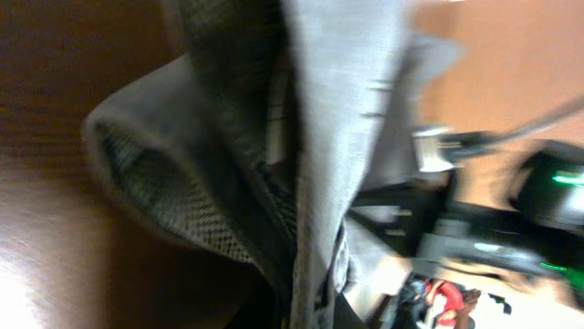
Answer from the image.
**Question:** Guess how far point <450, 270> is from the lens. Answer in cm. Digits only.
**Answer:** 28.6

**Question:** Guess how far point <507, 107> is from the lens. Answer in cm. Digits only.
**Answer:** 79.2

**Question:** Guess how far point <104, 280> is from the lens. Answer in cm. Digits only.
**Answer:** 12.3

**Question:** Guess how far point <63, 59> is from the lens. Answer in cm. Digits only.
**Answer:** 9.9

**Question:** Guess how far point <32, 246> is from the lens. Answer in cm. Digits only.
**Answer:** 10.1

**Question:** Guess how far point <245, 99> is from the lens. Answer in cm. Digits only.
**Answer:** 11.8

